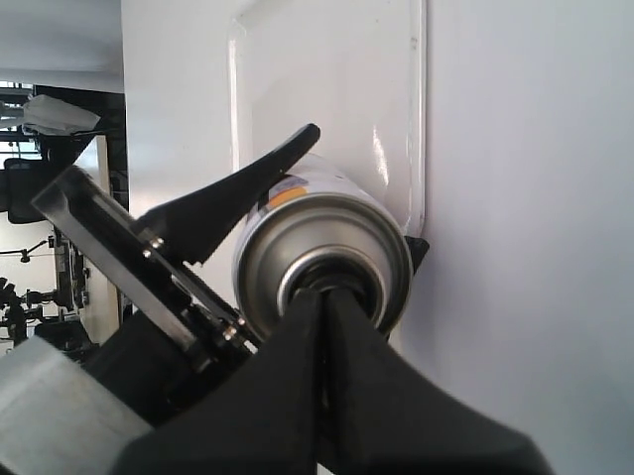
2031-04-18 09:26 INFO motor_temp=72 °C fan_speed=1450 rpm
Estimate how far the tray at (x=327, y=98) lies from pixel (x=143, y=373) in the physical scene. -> 0.191 metres
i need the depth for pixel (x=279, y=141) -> 0.352 metres
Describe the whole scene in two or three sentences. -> A gripper with dark fingers is closed around a metal can, seen end-on, above a pale surface. A white tray with a shiny raised rim lies beyond it. Dark equipment is visible in the background at the left.
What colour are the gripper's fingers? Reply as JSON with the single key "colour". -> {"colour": "black"}
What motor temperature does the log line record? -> The log line records a motor temperature of 72 °C.
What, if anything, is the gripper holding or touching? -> A metal can
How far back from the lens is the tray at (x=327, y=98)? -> 0.295 metres
